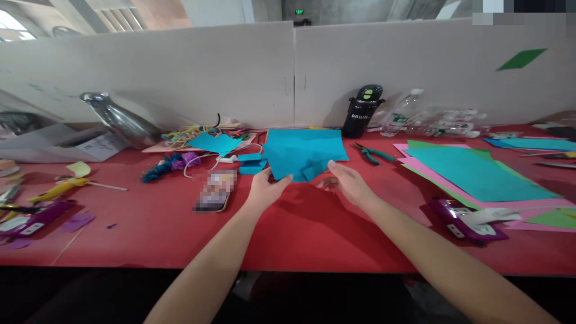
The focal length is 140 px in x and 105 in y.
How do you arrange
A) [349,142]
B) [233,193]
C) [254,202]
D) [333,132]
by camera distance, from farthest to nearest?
[333,132], [349,142], [233,193], [254,202]

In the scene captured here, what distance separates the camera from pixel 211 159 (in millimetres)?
506

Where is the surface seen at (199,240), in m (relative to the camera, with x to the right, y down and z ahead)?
(-0.178, 0.211, 0.284)

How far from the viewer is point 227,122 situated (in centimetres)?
61.8

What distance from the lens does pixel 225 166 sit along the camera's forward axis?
450 mm

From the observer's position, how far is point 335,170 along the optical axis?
0.875 ft

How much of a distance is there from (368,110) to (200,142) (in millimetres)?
611

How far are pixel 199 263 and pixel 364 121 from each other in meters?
0.654

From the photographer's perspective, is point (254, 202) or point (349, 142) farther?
point (349, 142)

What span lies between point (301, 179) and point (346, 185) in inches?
4.06

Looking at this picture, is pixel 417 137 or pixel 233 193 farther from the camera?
pixel 417 137

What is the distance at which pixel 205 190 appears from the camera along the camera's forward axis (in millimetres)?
363

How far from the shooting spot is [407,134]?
575 mm

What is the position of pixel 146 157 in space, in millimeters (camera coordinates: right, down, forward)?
(-530, -23, 527)

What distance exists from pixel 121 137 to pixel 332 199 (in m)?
0.799

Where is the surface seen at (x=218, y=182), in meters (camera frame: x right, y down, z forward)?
(-0.190, 0.074, 0.388)

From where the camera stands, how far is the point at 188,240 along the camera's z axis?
282 millimetres

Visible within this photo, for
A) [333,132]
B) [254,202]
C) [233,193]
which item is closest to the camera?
[254,202]

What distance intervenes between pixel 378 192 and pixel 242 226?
13.52 inches

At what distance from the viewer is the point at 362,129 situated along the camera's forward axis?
551 mm

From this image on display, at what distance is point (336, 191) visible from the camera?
360mm

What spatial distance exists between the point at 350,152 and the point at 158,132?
2.676 feet

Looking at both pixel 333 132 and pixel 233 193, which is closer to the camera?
pixel 233 193
